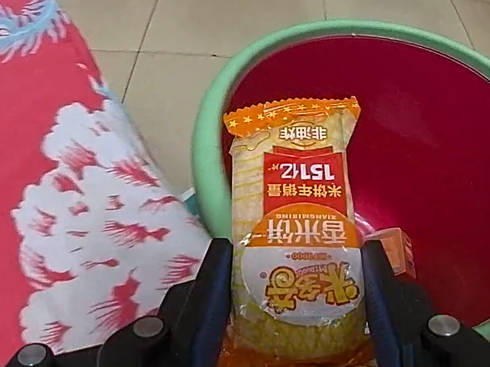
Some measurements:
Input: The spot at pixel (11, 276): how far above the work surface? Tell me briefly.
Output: Measured up from the work surface, the spot at pixel (11, 276) is at 0.0 cm.
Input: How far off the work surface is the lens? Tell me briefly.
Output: The camera is 16.5 cm above the work surface.
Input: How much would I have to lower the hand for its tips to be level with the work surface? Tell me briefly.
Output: The tool tip's height over the work surface is 4.0 cm.
